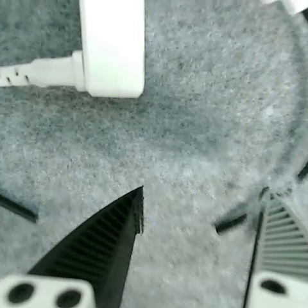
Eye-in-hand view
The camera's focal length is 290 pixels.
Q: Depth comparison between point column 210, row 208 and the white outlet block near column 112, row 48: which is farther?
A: Point column 210, row 208
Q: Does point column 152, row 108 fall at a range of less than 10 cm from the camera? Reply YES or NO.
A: NO
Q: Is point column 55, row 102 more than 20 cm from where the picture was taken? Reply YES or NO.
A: NO
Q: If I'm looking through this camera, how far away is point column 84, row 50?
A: 9.8 cm
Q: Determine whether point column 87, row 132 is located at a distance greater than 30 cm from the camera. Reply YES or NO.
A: NO
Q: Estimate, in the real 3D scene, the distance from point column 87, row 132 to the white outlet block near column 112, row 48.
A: 5.0 cm
